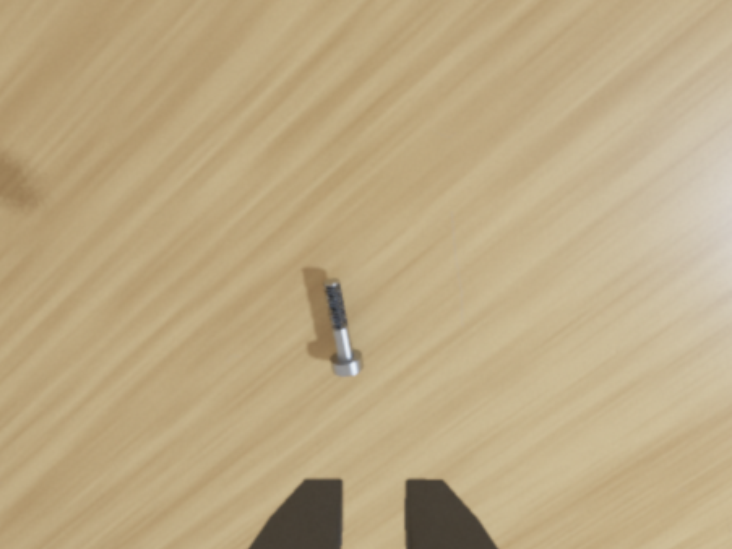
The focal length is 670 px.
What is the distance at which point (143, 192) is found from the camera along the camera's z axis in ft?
0.704

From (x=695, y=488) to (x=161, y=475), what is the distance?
209 mm

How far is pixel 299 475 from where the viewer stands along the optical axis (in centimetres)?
25.7

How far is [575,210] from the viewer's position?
0.219m

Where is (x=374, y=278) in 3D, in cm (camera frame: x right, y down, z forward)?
(0.3, 0.1, 22.7)

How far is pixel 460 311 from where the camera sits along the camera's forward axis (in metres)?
0.232

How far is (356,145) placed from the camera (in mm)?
210

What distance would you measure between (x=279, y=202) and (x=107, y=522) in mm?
150

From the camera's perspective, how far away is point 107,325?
0.232 m

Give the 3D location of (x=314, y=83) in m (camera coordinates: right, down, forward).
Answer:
(-0.016, -0.057, 0.203)

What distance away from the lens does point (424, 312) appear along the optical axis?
0.232m

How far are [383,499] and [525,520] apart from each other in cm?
5.8

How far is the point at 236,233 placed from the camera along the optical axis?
22.0 centimetres
